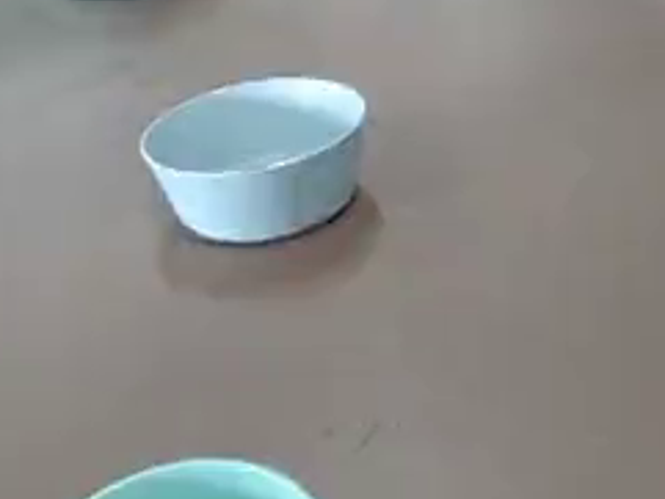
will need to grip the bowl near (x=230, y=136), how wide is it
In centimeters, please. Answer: 11.1 centimeters.
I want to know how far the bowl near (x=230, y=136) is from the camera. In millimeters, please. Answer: 598 millimeters.
